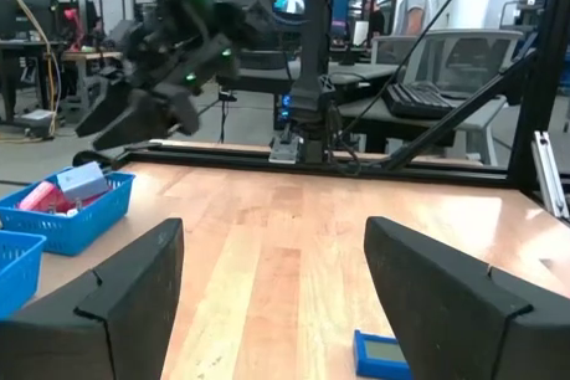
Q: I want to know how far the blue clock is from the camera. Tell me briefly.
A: About 13 inches.
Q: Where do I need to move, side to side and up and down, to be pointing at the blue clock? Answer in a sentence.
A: Move the gripper 4 inches to the right and 8 inches down.
